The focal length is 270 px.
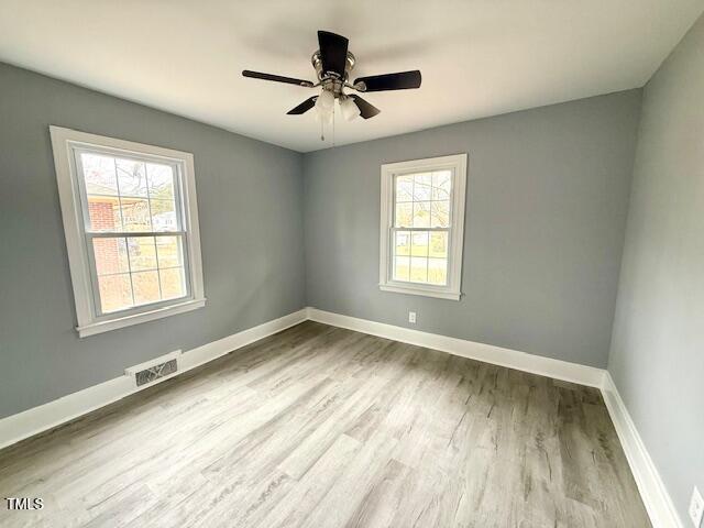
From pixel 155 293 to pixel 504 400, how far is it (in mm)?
3211

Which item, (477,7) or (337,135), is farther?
(337,135)

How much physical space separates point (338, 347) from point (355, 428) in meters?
1.32

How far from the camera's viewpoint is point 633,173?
2.08 metres

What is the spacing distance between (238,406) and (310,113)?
261cm

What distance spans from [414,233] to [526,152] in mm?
1304

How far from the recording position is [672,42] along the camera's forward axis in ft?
4.97

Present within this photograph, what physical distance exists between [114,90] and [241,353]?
260cm

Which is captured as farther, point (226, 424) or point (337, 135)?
point (337, 135)

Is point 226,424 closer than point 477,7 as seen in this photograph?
No

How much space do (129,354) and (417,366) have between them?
8.66ft

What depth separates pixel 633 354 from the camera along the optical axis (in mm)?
1824

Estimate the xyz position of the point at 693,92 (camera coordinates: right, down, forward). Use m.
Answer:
(1.72, -0.86, 1.35)

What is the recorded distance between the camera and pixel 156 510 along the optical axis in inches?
53.0

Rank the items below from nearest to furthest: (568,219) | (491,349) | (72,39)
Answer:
1. (72,39)
2. (568,219)
3. (491,349)

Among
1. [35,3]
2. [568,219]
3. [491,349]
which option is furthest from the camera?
[491,349]

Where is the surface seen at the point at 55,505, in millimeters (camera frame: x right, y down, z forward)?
(-1526, 1243, 1380)

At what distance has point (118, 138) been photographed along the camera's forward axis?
216cm

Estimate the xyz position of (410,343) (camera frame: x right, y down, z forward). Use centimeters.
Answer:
(72, 98, 328)

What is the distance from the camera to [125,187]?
2264 millimetres

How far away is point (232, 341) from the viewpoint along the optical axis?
312cm

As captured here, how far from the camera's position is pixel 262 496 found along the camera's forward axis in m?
1.42

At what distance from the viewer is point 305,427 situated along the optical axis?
6.33 ft
